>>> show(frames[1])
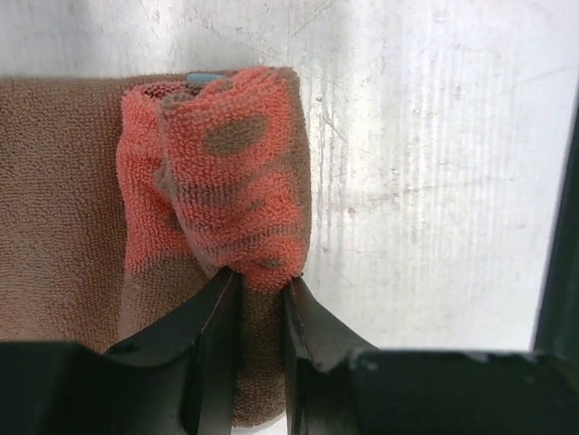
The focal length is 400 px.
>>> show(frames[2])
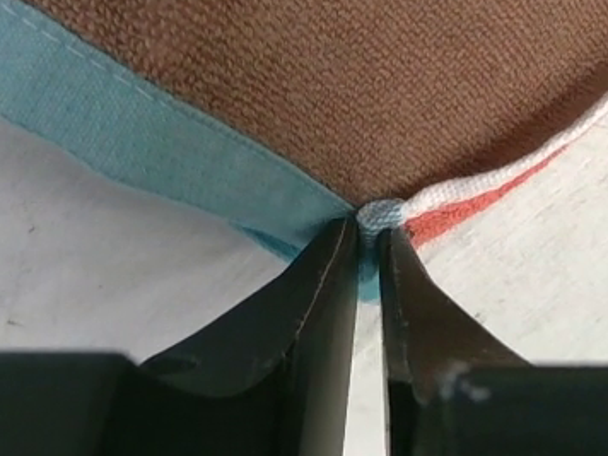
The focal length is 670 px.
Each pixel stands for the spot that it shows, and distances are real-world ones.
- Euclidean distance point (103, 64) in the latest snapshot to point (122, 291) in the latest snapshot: 5.3 centimeters
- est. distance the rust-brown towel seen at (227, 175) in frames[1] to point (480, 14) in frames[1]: 12.8 centimeters
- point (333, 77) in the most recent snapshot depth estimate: 13.3 centimeters
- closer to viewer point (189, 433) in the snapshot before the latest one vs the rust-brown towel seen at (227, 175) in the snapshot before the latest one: point (189, 433) in the snapshot before the latest one
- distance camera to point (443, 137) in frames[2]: 15.0 centimeters
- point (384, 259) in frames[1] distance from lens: 18.3 centimeters
